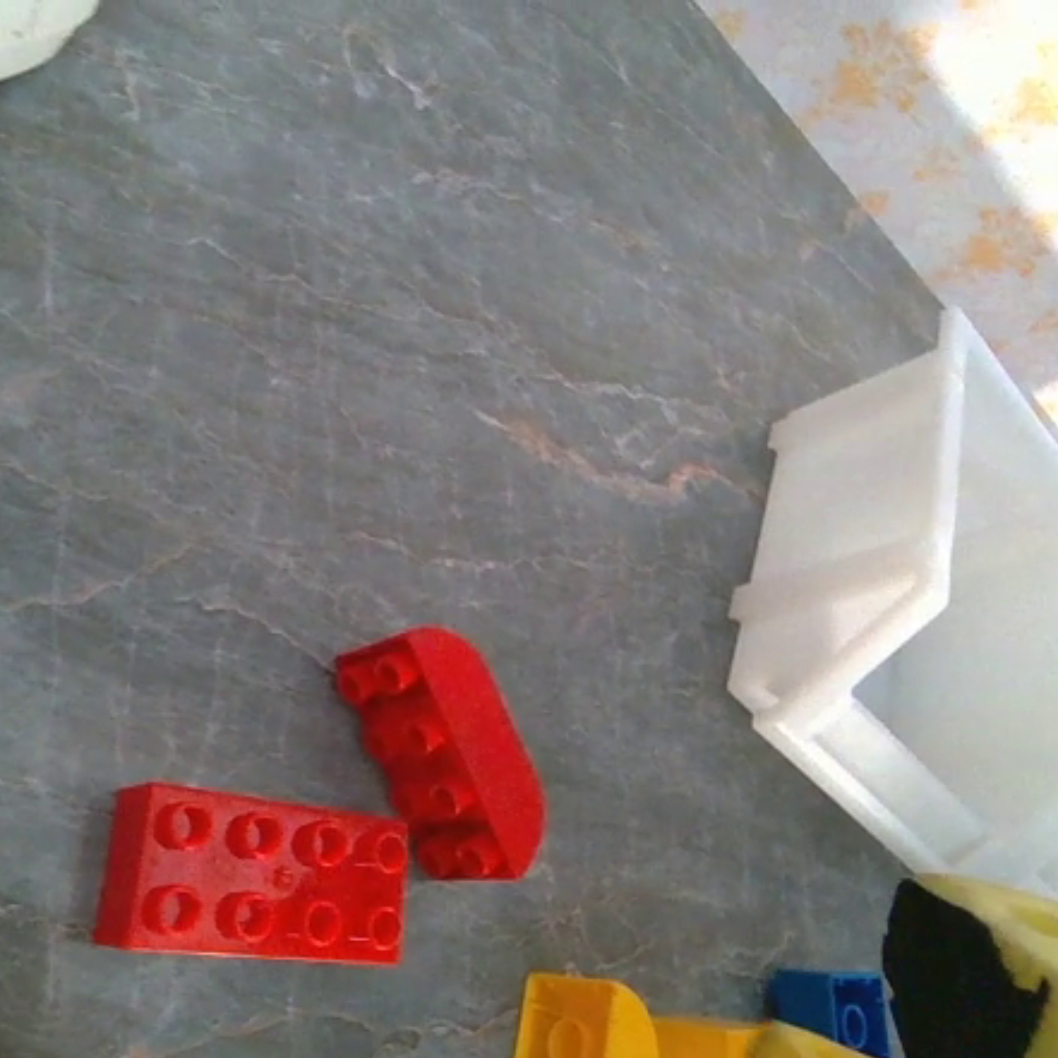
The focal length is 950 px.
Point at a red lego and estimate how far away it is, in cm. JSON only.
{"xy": [447, 744], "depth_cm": 22.0}
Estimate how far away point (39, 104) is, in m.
0.231
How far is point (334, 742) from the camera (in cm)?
23.5
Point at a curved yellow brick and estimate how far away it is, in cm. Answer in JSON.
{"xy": [586, 1056], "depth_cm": 22.7}
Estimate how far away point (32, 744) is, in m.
0.192
